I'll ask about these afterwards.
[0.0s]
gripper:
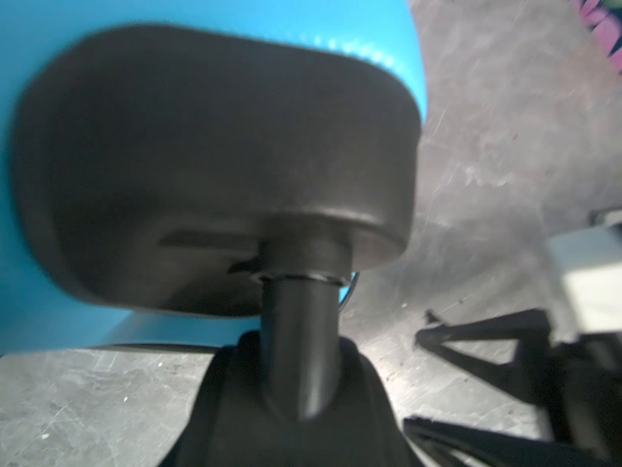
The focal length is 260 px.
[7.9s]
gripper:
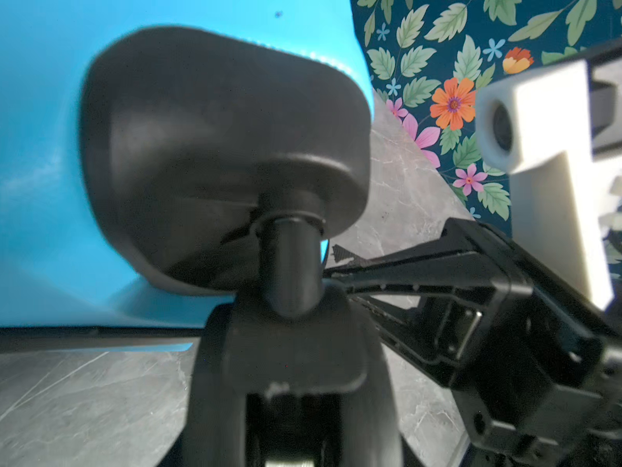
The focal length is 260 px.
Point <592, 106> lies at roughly 4 inches from the camera.
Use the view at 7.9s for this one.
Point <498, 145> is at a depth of 4 inches.
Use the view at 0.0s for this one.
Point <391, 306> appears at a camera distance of 12 inches.
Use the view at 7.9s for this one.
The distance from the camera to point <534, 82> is 4 inches.
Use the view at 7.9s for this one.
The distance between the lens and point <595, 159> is 4 inches.
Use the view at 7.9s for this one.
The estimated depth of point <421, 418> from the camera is 13 inches.
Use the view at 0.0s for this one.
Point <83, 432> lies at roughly 9 inches from the camera.
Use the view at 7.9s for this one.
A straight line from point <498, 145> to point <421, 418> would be 14 inches long.
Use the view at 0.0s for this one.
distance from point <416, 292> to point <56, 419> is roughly 15 inches
